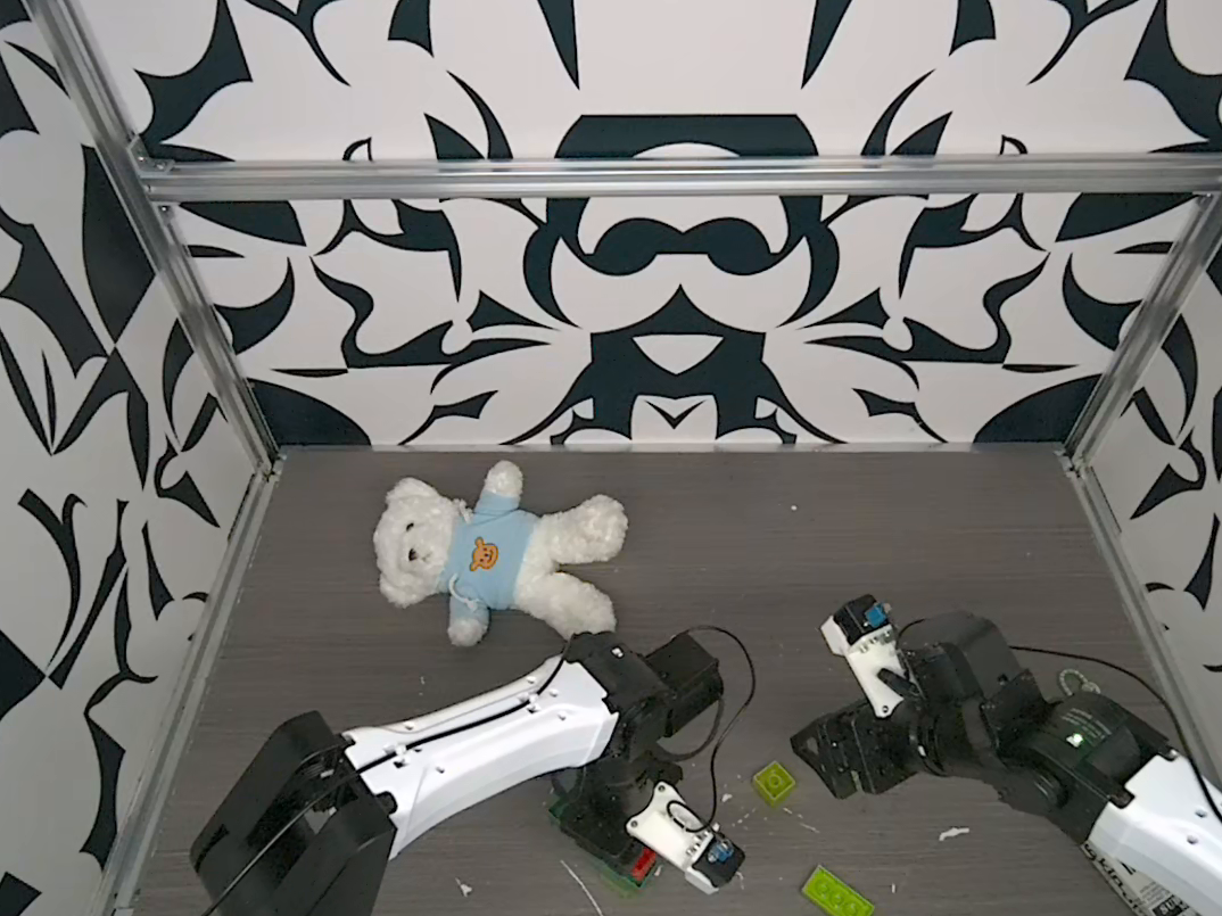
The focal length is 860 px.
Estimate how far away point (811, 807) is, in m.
0.904
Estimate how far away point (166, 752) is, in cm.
99.3
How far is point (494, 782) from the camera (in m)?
0.524
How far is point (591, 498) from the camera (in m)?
0.999
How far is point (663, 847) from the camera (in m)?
0.712
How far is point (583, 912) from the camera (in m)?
0.840
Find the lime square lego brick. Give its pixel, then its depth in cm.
(774, 782), 90.2 cm
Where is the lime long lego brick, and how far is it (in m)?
(833, 896), 0.842 m
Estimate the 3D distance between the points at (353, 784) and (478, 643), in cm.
53.5
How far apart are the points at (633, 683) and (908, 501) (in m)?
0.750
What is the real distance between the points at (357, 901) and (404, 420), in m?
0.878
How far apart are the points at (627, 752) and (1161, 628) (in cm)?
83.2
